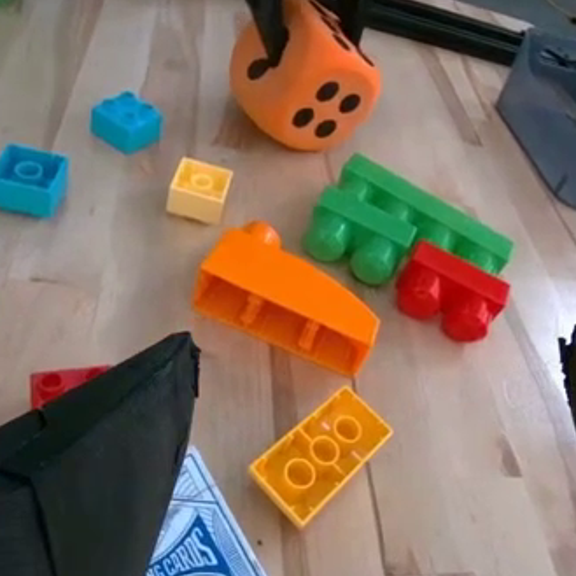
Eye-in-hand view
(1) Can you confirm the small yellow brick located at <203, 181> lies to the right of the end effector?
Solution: Nope.
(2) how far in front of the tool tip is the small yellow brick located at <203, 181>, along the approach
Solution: 0.244 m.
